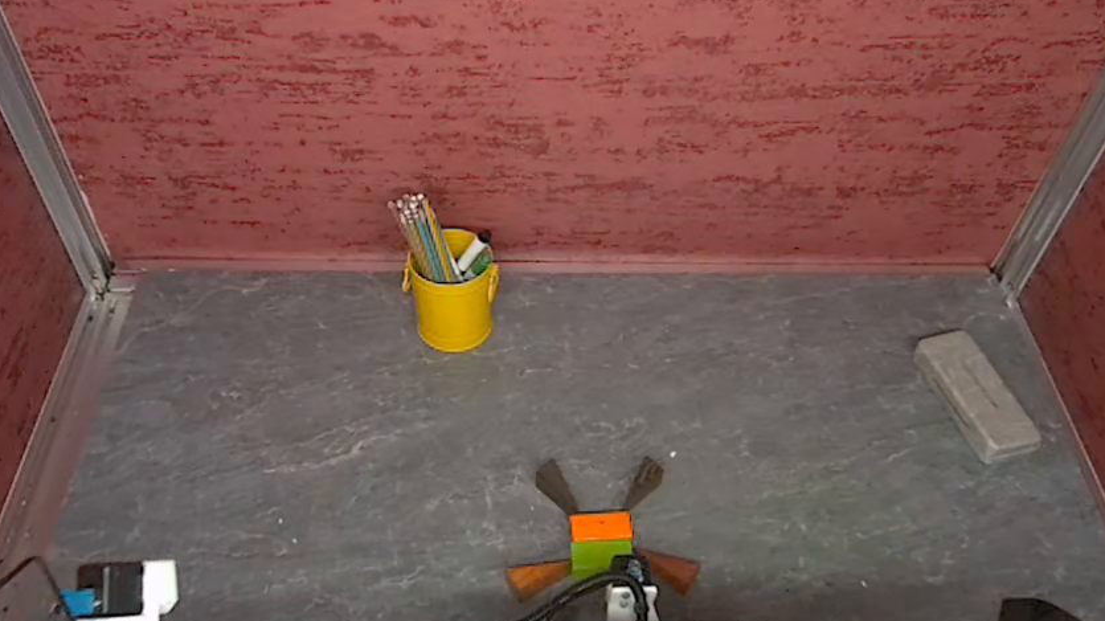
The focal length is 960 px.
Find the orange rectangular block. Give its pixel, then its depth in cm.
(585, 526), 97.0 cm
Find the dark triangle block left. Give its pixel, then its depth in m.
(551, 477), 1.013 m
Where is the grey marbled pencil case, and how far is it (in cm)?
(965, 382), 108.6 cm
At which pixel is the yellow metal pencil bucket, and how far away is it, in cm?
(454, 317), 111.9 cm
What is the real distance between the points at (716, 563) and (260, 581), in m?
0.462
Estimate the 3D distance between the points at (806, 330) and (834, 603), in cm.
36.3
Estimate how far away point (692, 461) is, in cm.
105.4
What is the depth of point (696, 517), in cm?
101.2
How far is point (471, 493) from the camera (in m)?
1.025
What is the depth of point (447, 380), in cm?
112.1
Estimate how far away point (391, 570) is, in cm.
96.6
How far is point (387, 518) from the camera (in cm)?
100.7
